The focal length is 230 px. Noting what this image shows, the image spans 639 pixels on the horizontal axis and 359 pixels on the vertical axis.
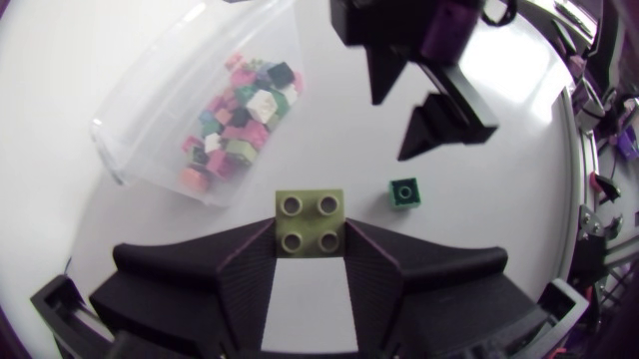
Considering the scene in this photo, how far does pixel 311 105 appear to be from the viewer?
33.8 cm

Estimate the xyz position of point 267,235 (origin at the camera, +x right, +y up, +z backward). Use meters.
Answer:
(-0.017, -0.029, -0.084)

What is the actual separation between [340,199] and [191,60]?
33.3 cm

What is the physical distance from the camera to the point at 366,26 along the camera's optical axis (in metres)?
0.107

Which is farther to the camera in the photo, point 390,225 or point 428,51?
point 390,225

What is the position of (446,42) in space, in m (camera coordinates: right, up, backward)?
(0.091, 0.080, -0.115)

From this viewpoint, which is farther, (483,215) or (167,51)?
(167,51)

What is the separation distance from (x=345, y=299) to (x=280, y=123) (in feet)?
0.838

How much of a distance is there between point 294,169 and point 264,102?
0.312ft

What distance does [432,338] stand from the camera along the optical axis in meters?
0.026

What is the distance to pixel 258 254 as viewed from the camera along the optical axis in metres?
0.071

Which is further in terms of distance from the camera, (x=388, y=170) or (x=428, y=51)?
(x=388, y=170)

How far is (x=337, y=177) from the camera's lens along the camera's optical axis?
0.277 meters

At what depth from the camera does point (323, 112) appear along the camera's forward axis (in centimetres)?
32.7

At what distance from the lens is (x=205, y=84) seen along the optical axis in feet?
0.527

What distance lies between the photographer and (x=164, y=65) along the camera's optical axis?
0.849ft

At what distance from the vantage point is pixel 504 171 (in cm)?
22.4

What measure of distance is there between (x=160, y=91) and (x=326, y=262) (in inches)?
12.80

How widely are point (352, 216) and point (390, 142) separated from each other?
0.110 m

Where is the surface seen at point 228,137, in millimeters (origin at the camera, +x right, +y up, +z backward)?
(-91, 28, -240)

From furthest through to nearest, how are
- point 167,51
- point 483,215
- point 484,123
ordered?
point 167,51 → point 483,215 → point 484,123

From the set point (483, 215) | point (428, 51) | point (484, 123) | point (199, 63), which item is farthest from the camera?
point (483, 215)

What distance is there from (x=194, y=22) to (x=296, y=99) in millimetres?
212
